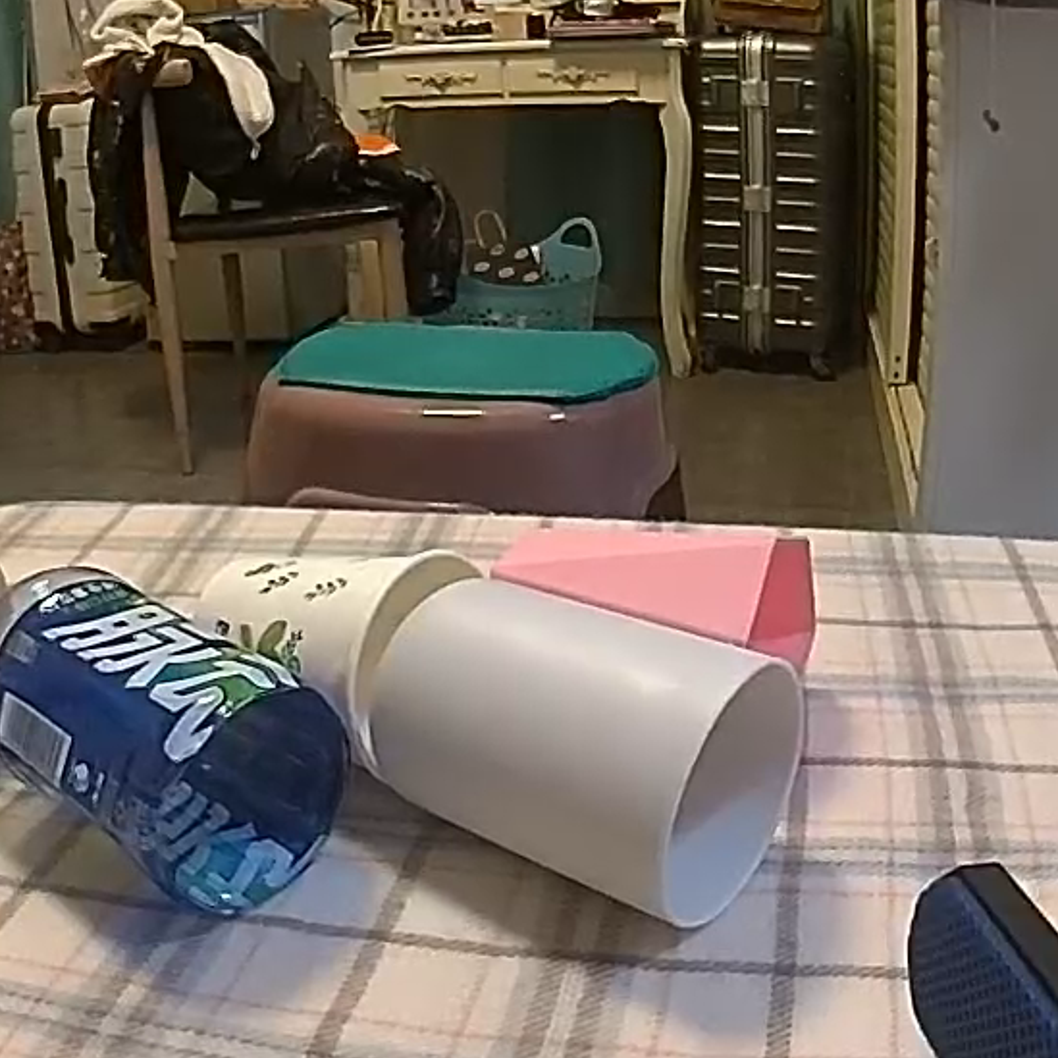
### In the photo, is the blue-labelled bottle right or left of the plain white cup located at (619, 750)?
A: left
B: right
A

### is the plain white cup more than 20 centimeters across
A: Yes
B: No
B

### Suppose the fingers open to 2.8 centimeters. Is the blue-labelled bottle too wide to slip between them?
A: No
B: Yes
B

